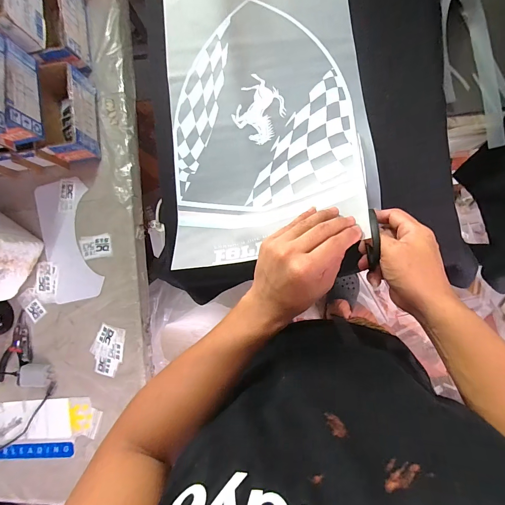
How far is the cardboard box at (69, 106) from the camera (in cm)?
58.2
